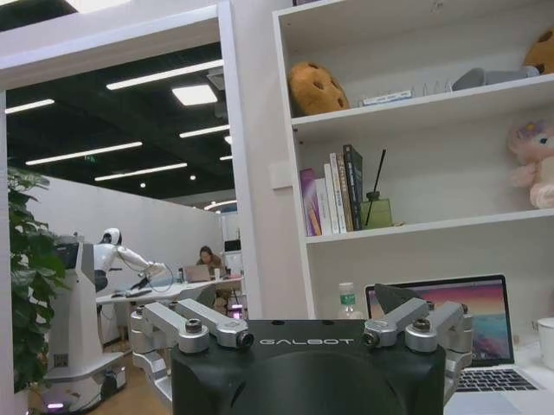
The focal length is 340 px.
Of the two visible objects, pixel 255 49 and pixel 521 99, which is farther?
pixel 255 49

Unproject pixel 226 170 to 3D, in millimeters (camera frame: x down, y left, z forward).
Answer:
(-751, 910, 6133)

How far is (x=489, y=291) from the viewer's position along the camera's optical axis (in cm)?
73.3

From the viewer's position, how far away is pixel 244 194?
123.4 cm

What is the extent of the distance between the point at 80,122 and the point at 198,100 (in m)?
2.066

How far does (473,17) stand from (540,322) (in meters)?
0.959

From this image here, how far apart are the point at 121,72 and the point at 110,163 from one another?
169.1 cm

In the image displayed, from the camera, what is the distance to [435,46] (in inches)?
44.95

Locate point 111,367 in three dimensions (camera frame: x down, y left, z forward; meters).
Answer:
(1.249, 1.334, 2.738)

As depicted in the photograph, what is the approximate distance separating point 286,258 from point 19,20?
3.637 m

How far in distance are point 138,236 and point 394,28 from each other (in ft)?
14.594

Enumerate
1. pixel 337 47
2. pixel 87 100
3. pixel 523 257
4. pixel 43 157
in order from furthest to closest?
pixel 43 157 > pixel 87 100 > pixel 337 47 > pixel 523 257

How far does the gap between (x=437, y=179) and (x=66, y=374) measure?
272.8 cm

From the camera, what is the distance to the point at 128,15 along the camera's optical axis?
4.681ft

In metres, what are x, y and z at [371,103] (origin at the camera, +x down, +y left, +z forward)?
(-0.333, -0.287, 1.037)

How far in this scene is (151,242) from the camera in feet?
16.455

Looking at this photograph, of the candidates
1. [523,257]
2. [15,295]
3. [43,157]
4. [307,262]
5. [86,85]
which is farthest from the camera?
[43,157]

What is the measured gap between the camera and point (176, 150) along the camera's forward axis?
6174 mm

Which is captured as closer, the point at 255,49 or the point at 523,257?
the point at 523,257

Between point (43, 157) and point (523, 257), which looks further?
point (43, 157)

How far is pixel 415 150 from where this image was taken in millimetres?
1136

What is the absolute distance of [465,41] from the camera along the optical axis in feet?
3.690

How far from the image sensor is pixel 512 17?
3.609 ft
